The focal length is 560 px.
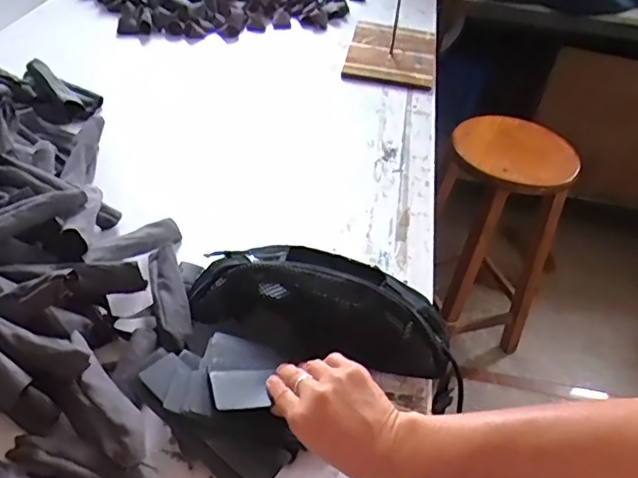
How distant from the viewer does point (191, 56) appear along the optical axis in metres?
1.18

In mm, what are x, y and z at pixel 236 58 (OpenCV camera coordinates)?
(-177, -385, 1190)

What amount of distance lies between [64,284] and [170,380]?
134 mm

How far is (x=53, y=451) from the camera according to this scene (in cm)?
46.0

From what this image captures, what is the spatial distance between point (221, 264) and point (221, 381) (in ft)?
0.47

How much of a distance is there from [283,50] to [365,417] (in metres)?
0.97

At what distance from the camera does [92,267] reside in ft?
1.87

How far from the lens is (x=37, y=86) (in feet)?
2.91

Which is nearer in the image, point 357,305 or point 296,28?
point 357,305

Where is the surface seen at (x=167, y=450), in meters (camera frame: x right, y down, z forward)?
(-0.138, 0.193, 0.507)

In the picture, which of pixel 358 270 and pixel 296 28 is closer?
pixel 358 270

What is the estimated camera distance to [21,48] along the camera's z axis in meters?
1.26

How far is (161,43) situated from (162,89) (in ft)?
0.37

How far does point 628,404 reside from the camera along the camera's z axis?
0.40m

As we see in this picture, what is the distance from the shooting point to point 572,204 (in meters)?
1.88

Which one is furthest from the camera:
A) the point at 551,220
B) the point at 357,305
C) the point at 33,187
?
the point at 551,220

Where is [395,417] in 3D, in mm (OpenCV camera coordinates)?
(60, 140, 435)

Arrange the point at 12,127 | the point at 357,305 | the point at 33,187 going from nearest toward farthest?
the point at 357,305 < the point at 33,187 < the point at 12,127

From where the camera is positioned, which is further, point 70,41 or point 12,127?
point 70,41

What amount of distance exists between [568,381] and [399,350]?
1.17 meters

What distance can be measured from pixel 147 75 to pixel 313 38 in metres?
0.38

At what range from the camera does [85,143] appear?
2.533ft

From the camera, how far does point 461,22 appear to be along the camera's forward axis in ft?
5.29
